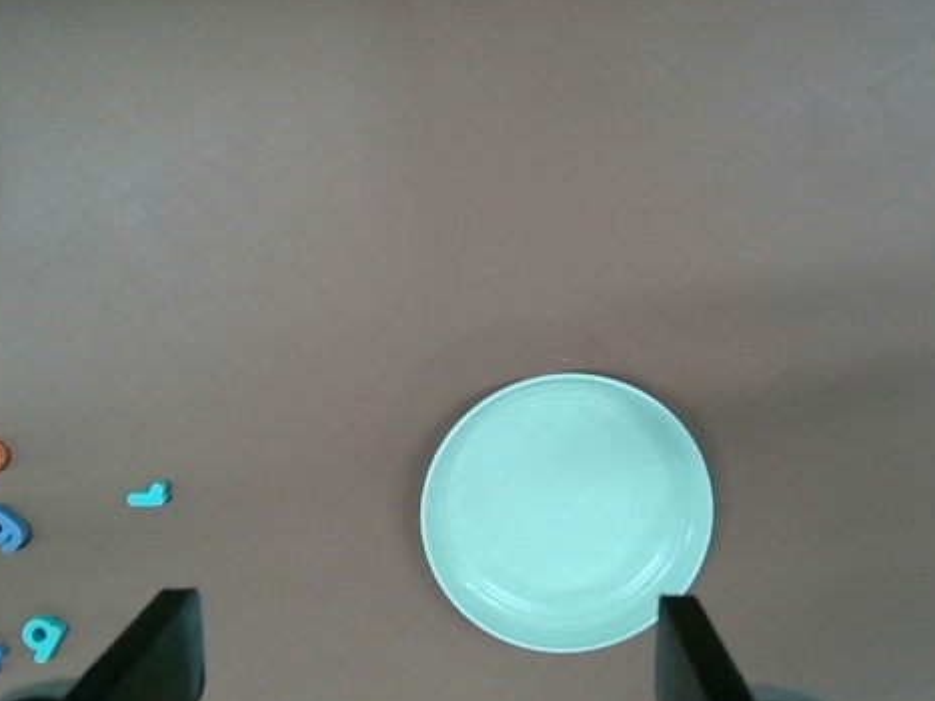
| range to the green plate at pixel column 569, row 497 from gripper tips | 38.8 cm. |
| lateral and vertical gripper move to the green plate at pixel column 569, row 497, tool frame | Right by 7.2 cm, then down by 10.1 cm. |
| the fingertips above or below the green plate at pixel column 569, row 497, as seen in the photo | Below. |
